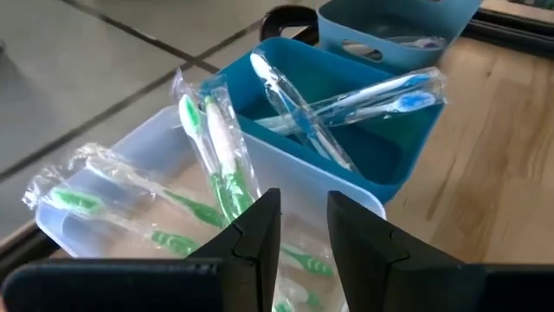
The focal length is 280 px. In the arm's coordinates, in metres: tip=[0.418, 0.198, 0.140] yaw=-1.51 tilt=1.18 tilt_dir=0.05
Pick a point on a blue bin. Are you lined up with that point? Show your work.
Blue bin: pixel (383, 143)
Where the gripper would land, going straight down: (294, 290)
Offset right in the image ≈ 0.101 m
Offset up in the image ≈ 0.158 m
Image right, in the arm's axes = (cos(yaw), sin(yaw)) = (cos(-1.51), sin(-1.51)) = (0.061, -0.998)
Image up, in the arm's axes = (-sin(yaw), cos(yaw)) = (0.998, 0.061)
Move = offset right × image right + offset up × image up = 0.101 × (0.061, -0.998) + 0.158 × (0.998, 0.061) = (0.164, -0.091) m
New position = tip + move = (0.418, 0.198) + (0.164, -0.091) = (0.582, 0.107) m
Distance to move = √(0.164² + (-0.091)²) = 0.188 m
Lined up (within 0.02 m)? 0.188 ≥ 0.02, so no
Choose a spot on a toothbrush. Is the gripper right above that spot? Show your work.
Toothbrush: pixel (112, 169)
Where the gripper would land, going straight down: (294, 290)
Offset right in the image ≈ -0.119 m
Offset up in the image ≈ 0.063 m
Image right, in the arm's axes = (cos(yaw), sin(yaw)) = (cos(-1.51), sin(-1.51)) = (0.061, -0.998)
Image up, in the arm's axes = (-sin(yaw), cos(yaw)) = (0.998, 0.061)
Move = offset right × image right + offset up × image up = -0.119 × (0.061, -0.998) + 0.063 × (0.998, 0.061) = (0.056, 0.123) m
New position = tip + move = (0.418, 0.198) + (0.056, 0.123) = (0.474, 0.321) m
Distance to move = √(0.056² + 0.123²) = 0.135 m
Lined up (within 0.02 m)? 0.135 ≥ 0.02, so no
